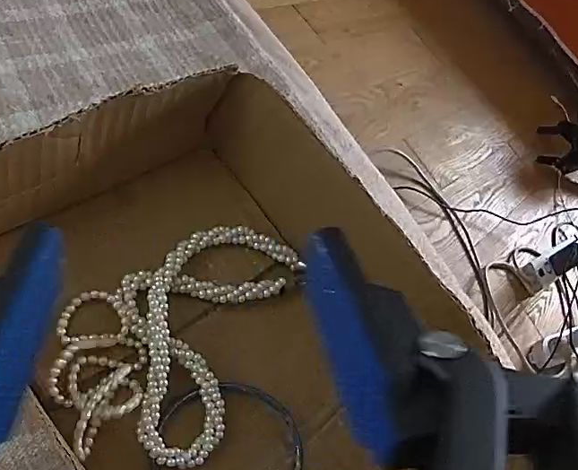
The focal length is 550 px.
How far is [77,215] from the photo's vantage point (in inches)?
10.13

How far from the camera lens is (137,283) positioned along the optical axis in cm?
24.7

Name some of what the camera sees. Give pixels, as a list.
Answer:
- thin pearl strand [89,363]
- dark blue bangle [232,456]

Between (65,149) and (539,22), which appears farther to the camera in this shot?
(539,22)

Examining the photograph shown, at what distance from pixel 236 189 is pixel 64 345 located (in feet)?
0.423

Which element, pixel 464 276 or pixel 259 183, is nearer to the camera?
pixel 259 183

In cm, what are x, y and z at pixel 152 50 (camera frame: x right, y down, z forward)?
(-8.8, -12.0, 33.9)

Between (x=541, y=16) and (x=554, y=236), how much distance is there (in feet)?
2.197

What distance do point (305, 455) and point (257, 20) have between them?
1.111ft

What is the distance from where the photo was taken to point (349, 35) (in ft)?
3.438

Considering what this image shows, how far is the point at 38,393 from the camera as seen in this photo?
0.213 metres

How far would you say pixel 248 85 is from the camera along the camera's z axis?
0.900 feet

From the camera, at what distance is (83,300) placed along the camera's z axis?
241 mm

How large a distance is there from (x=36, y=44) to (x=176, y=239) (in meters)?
0.154

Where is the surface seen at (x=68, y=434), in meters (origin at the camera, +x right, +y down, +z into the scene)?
(-0.087, 0.089, 0.211)

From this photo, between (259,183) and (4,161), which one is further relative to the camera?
(259,183)

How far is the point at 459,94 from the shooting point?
1127mm

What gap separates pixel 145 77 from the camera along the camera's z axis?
325mm
